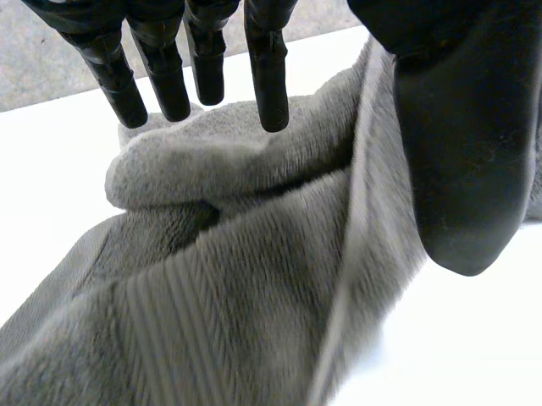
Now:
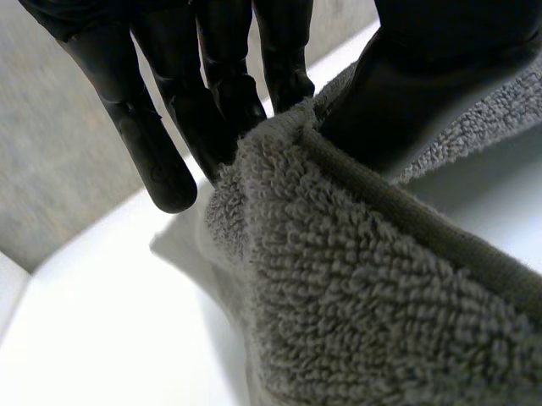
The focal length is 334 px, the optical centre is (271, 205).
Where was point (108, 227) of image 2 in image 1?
out of view
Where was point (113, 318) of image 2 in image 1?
out of view
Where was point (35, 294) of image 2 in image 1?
out of view
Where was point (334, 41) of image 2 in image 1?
[239, 46]
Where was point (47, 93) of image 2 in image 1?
out of view
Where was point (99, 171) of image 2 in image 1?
out of view
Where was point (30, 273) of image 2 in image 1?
out of view
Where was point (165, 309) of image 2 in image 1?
out of view
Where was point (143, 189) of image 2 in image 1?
[2, 113]
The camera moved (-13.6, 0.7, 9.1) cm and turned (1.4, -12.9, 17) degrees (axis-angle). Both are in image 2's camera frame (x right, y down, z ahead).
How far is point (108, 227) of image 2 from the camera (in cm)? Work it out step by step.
Match in image 1: out of view, so can't triangulate
Depth by eye ≈ 54.9 cm
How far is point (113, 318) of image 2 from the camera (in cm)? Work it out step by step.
Match in image 1: out of view, so can't triangulate
Depth by eye ≈ 31.9 cm
